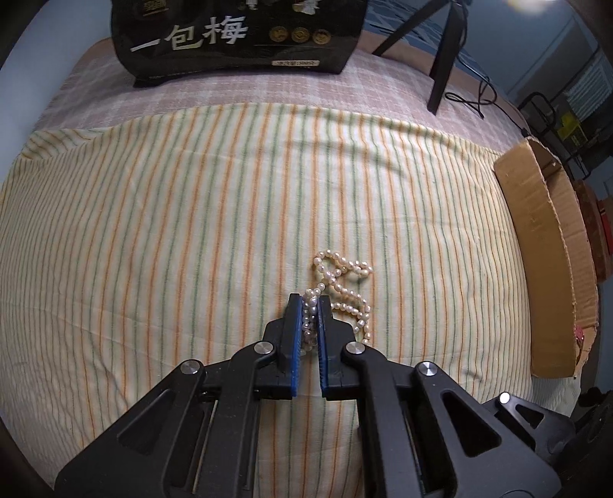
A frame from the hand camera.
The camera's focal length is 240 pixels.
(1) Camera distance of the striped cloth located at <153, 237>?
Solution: 12.0 cm.
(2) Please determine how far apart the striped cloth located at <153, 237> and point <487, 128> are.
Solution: 42.0 cm.
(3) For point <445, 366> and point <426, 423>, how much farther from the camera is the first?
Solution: 8.0 cm.
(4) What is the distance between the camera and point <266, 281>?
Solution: 12.7 cm.
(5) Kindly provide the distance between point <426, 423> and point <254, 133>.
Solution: 18.5 cm.
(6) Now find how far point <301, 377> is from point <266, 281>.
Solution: 5.7 cm.
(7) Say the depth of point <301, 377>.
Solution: 11.3 cm.
